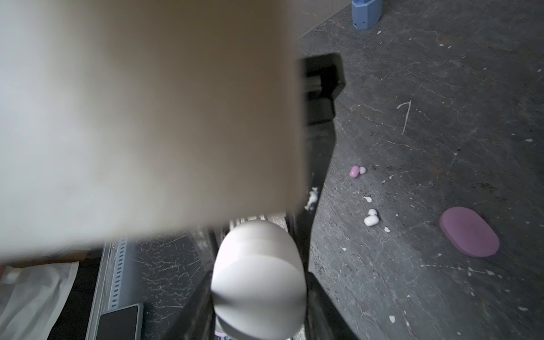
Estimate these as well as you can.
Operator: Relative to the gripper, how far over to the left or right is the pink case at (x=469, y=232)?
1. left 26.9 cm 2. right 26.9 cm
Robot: 2
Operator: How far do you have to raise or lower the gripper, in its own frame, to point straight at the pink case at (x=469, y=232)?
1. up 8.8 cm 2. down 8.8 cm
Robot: 2
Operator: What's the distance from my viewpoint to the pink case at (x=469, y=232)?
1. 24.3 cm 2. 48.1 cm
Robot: 1
